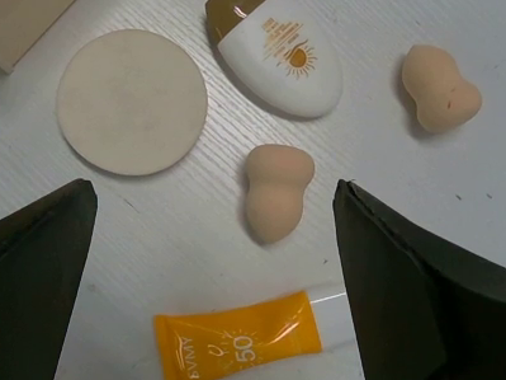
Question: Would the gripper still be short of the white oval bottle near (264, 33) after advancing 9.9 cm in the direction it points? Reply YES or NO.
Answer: YES

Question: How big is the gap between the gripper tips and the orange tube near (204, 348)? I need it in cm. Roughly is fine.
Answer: 15 cm

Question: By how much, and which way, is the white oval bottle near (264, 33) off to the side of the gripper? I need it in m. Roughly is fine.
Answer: 0.02 m to the right

